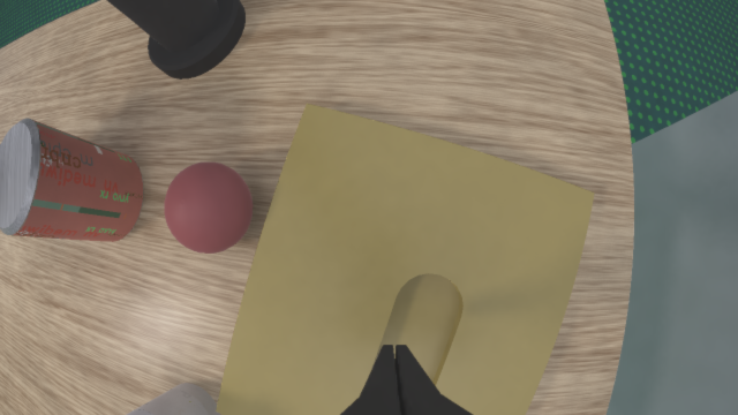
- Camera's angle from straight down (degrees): 8
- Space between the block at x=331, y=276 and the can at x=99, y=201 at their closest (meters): 0.114
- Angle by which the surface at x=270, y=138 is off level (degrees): 0
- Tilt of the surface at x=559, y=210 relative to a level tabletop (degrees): 0
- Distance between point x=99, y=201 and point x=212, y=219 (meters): 0.097
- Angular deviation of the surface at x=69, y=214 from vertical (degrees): 0
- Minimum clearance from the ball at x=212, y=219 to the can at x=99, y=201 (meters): 0.051
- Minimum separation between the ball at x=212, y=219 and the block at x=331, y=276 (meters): 0.009
